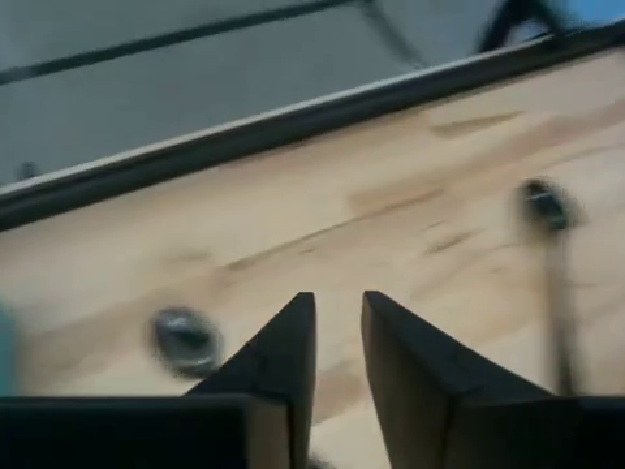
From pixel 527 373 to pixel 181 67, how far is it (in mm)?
1736

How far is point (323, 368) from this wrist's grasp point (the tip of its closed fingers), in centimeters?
19.5

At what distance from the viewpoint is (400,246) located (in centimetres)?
34.5

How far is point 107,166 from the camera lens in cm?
34.4

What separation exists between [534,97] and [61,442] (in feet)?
1.69

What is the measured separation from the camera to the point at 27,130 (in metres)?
1.48

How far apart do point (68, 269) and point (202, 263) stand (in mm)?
100

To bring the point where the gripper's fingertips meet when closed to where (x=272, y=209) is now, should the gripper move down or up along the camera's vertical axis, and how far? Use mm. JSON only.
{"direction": "up", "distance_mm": 41}

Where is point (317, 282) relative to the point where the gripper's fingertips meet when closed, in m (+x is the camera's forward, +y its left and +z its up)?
(0.214, 0.005, -0.016)

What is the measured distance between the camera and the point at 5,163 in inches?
55.07

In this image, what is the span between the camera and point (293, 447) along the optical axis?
0.193ft

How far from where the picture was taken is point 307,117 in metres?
0.39

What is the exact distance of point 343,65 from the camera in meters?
1.76

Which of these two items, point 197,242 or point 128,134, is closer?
point 197,242

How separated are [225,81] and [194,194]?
1451 millimetres

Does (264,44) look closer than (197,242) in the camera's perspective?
No

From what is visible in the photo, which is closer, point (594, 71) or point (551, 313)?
point (551, 313)

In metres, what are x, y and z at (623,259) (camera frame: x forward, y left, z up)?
(0.354, -0.260, -0.021)

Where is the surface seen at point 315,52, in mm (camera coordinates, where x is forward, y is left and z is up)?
(1793, -12, 770)

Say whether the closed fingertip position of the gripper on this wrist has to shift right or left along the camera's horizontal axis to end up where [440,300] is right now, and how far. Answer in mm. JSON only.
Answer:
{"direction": "right", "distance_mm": 90}

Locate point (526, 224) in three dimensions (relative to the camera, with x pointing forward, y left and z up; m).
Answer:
(0.366, -0.184, 0.008)

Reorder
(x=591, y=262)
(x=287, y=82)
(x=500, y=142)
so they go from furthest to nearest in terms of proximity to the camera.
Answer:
(x=287, y=82) > (x=500, y=142) > (x=591, y=262)

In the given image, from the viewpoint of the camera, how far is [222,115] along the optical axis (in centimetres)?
157.2

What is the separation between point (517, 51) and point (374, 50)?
1.48m

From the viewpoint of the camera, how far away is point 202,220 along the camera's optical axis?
34.2cm

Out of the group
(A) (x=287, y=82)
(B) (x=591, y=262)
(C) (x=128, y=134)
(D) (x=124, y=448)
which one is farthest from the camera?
(A) (x=287, y=82)

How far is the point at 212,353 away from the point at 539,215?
0.28 m
